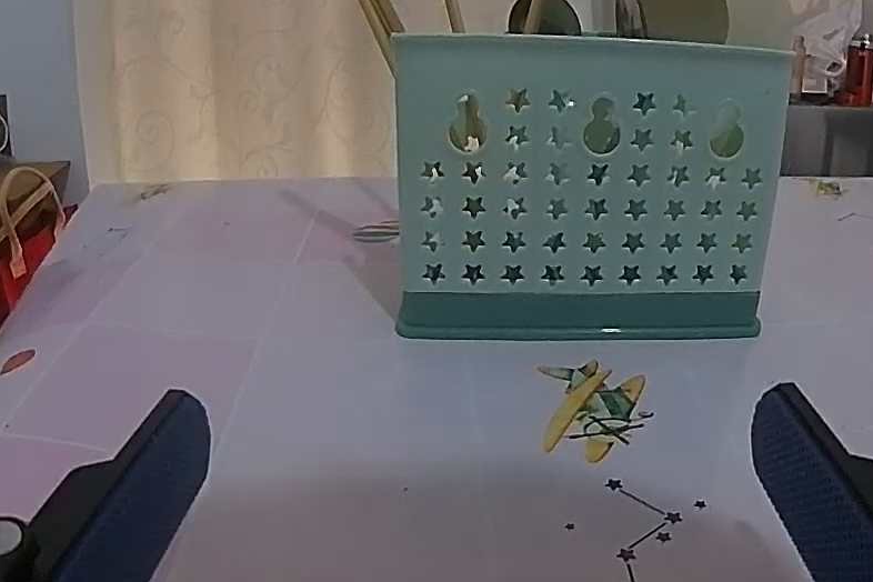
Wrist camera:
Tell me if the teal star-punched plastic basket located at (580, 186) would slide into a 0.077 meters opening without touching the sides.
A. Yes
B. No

B

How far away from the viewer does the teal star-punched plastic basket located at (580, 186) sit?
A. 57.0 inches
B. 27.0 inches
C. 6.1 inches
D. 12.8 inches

D

